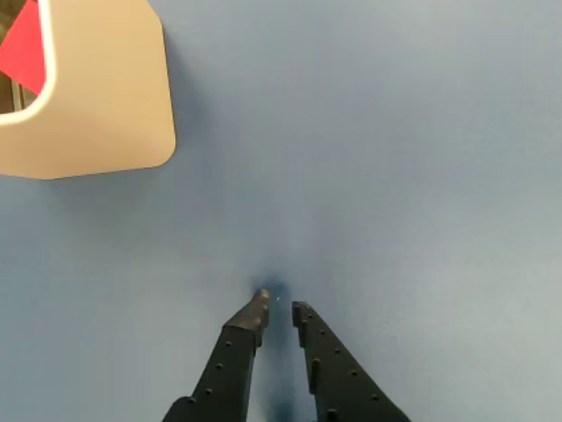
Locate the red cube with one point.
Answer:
(20, 48)

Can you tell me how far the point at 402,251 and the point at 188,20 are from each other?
150 mm

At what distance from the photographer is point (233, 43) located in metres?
0.162

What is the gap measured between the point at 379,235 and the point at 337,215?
2.2cm

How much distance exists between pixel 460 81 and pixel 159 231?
0.520 ft

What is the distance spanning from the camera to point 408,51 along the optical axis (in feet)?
0.527

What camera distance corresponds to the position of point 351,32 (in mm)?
161

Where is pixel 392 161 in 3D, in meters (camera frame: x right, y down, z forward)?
(0.052, -0.023, 0.158)

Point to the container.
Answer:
[99,71]

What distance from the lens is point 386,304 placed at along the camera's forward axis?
0.507 ft

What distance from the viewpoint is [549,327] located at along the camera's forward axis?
152 mm

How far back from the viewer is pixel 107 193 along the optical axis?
0.521 feet

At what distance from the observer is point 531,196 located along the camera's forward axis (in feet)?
0.512

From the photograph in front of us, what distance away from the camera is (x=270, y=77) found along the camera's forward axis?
0.161m

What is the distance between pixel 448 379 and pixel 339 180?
0.349 ft

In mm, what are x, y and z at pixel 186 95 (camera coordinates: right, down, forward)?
(-46, -55, 161)
